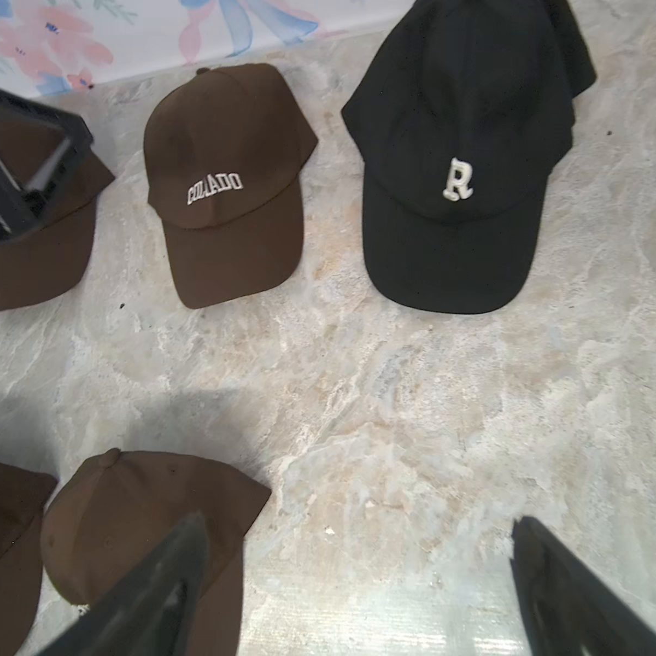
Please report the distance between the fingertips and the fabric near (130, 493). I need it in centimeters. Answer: 25.7 centimeters
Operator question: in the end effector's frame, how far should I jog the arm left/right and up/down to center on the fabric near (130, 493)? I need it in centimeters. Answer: 17.5 centimeters to the left, then 13.7 centimeters down
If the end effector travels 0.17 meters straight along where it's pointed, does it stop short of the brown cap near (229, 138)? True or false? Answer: True
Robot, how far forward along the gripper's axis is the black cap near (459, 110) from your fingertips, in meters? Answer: 0.262 meters
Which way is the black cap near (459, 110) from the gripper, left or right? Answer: Right
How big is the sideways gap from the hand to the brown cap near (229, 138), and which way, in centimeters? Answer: 14.5 centimeters to the left
